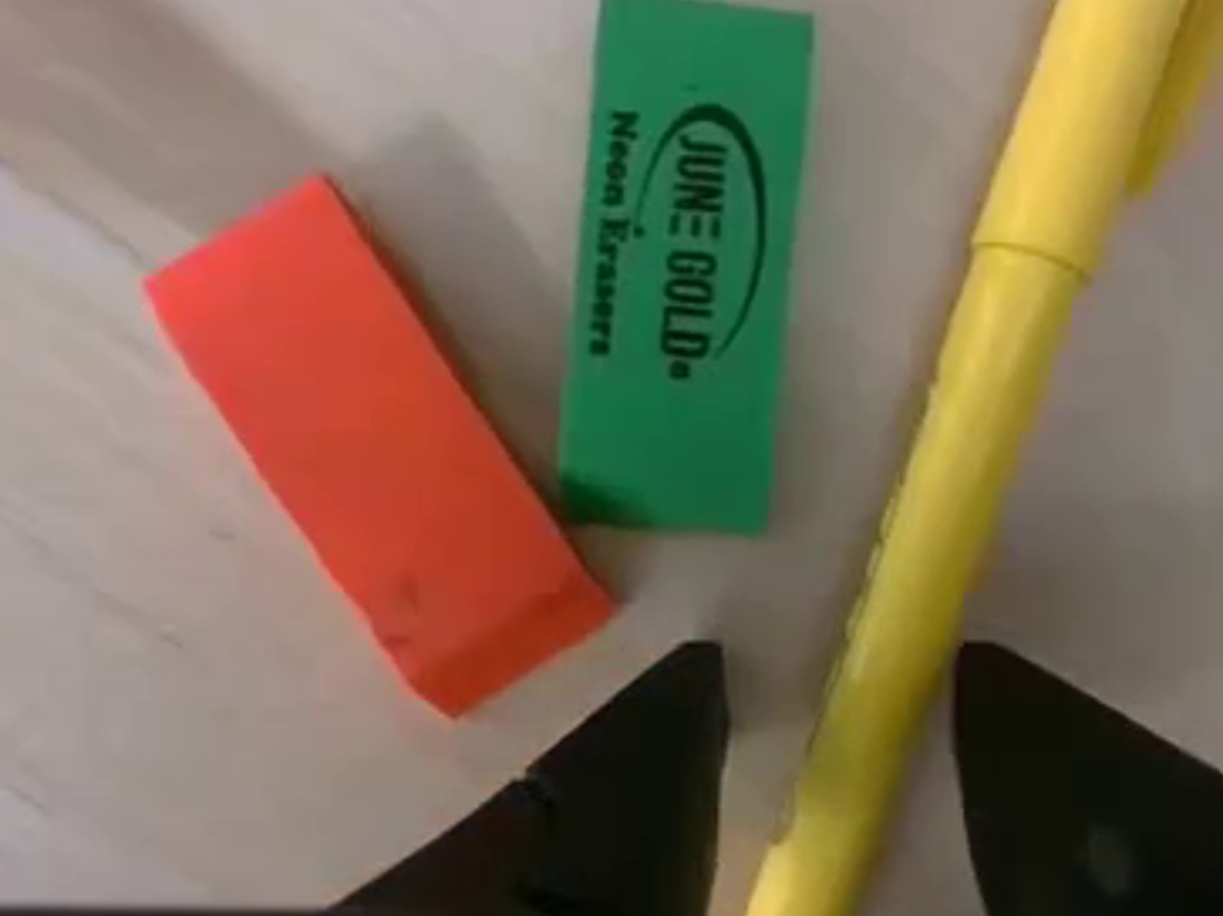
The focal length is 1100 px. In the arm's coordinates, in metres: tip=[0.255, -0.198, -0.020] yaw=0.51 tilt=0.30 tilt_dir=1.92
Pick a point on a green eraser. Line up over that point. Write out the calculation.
Green eraser: pixel (678, 304)
Where the gripper would land: (855, 697)
Offset right in the picture ≈ -0.017 m
Offset up in the picture ≈ 0.038 m
Picture right, in the arm's axes = (cos(yaw), sin(yaw)) = (cos(0.51), sin(0.51)) = (0.873, 0.488)
Picture up, in the arm's axes = (-sin(yaw), cos(yaw)) = (-0.488, 0.873)
Move = offset right · picture right + offset up · picture up = -0.017 · (0.873, 0.488) + 0.038 · (-0.488, 0.873) = (-0.033, 0.025) m
New position = tip + move = (0.255, -0.198) + (-0.033, 0.025) = (0.222, -0.173) m
Distance to move = √((-0.033)² + 0.025²) = 0.041 m
Lined up to begin with (within 0.02 m)? 0.041 ≥ 0.02, so no
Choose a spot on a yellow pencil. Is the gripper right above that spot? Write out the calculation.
Yellow pencil: pixel (968, 469)
Where the gripper would land: (855, 697)
Offset right in the picture ≈ 0.009 m
Offset up in the picture ≈ 0.022 m
Picture right, in the arm's axes = (cos(yaw), sin(yaw)) = (cos(0.51), sin(0.51)) = (0.873, 0.488)
Picture up, in the arm's axes = (-sin(yaw), cos(yaw)) = (-0.488, 0.873)
Move = offset right · picture right + offset up · picture up = 0.009 · (0.873, 0.488) + 0.022 · (-0.488, 0.873) = (-0.003, 0.024) m
New position = tip + move = (0.255, -0.198) + (-0.003, 0.024) = (0.252, -0.174) m
Distance to move = √((-0.003)² + 0.024²) = 0.024 m
Lined up (within 0.02 m)? 0.024 ≥ 0.02, so no
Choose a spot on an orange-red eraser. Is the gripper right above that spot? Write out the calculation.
Orange-red eraser: pixel (372, 442)
Where the gripper would land: (855, 697)
Offset right in the picture ≈ -0.043 m
Offset up in the picture ≈ 0.025 m
Picture right, in the arm's axes = (cos(yaw), sin(yaw)) = (cos(0.51), sin(0.51)) = (0.873, 0.488)
Picture up, in the arm's axes = (-sin(yaw), cos(yaw)) = (-0.488, 0.873)
Move = offset right · picture right + offset up · picture up = -0.043 · (0.873, 0.488) + 0.025 · (-0.488, 0.873) = (-0.050, 0.001) m
New position = tip + move = (0.255, -0.198) + (-0.050, 0.001) = (0.205, -0.197) m
Distance to move = √((-0.050)² + 0.001²) = 0.050 m
Lined up (within 0.02 m)? 0.050 ≥ 0.02, so no
